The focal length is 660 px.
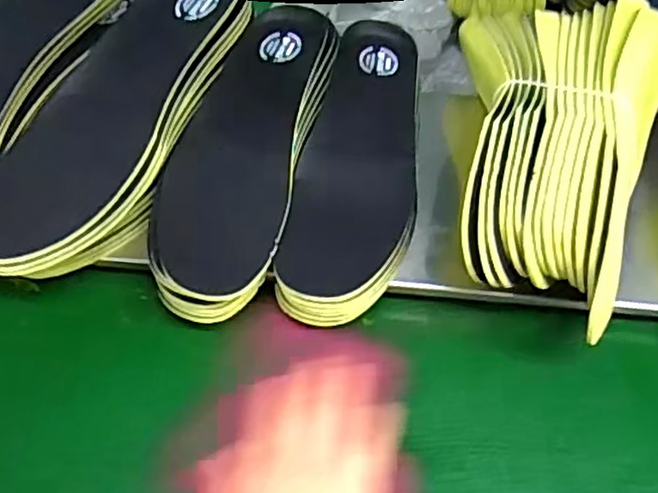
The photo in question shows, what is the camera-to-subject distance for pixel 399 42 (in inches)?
23.72

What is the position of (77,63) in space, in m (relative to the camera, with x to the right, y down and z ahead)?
(-0.199, -0.146, 0.526)

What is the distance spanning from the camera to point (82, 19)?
52.3 cm

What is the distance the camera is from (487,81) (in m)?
0.570

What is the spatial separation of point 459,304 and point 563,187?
0.121 metres

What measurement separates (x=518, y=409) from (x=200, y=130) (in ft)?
1.084

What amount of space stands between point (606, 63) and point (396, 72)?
173 millimetres

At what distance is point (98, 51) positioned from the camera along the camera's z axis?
1.743 ft

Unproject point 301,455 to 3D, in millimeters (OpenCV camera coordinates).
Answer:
(-18, 138, 437)

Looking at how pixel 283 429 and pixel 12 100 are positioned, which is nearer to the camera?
pixel 283 429

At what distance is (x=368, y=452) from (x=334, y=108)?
11.25 inches

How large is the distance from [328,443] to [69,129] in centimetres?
31.4

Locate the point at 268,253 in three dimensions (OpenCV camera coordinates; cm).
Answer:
(-4.4, 0.5, 47.7)

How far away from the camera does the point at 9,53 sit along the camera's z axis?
0.503 meters

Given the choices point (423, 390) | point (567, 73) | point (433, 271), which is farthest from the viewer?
point (433, 271)

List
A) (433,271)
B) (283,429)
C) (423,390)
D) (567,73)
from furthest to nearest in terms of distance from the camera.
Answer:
(433,271), (567,73), (423,390), (283,429)

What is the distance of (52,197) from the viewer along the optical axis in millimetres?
515

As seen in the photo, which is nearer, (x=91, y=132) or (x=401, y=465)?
(x=401, y=465)

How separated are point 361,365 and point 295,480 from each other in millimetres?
106

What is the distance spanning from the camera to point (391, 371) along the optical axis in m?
0.495

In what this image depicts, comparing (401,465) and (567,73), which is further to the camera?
(567,73)

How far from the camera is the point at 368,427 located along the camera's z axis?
1.501 feet

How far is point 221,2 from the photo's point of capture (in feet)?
1.847
